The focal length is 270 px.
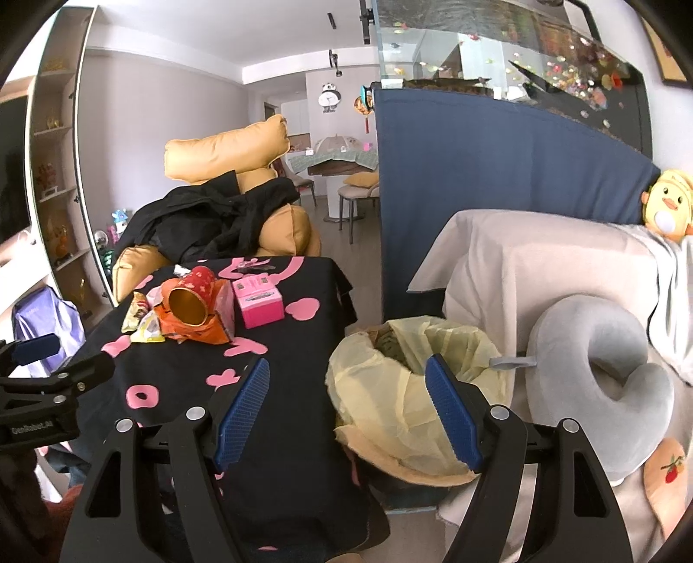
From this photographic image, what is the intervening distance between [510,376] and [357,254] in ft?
6.296

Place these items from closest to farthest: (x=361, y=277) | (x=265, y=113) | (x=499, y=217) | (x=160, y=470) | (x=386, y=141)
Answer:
1. (x=160, y=470)
2. (x=499, y=217)
3. (x=386, y=141)
4. (x=361, y=277)
5. (x=265, y=113)

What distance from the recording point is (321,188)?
3.770 m

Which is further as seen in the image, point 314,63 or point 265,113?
point 265,113

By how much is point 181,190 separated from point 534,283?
113.5 cm

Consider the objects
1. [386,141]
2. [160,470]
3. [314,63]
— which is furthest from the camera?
[314,63]

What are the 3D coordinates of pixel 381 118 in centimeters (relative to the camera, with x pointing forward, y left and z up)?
(45.5, -6.9, 34.8)

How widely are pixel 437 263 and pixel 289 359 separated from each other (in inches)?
15.12

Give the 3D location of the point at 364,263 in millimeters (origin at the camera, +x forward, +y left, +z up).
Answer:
(1999, -131, 205)

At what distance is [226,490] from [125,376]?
26.5 cm

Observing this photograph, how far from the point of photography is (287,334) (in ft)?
1.385

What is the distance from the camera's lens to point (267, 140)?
105.1 centimetres

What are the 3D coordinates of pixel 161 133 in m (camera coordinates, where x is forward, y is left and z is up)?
(1.993, 2.000, 1.710)

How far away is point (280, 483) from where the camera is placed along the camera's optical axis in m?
0.208

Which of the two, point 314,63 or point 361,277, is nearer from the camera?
point 361,277

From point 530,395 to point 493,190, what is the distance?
44.2 cm

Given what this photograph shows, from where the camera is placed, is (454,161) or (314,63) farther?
(314,63)

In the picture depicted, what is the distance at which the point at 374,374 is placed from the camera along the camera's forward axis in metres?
0.269

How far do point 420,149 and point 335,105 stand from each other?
4.178 meters

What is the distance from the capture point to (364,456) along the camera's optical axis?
22.8 cm

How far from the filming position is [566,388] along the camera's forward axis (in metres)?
0.203

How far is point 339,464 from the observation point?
0.798 ft

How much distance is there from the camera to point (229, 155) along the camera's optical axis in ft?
3.391
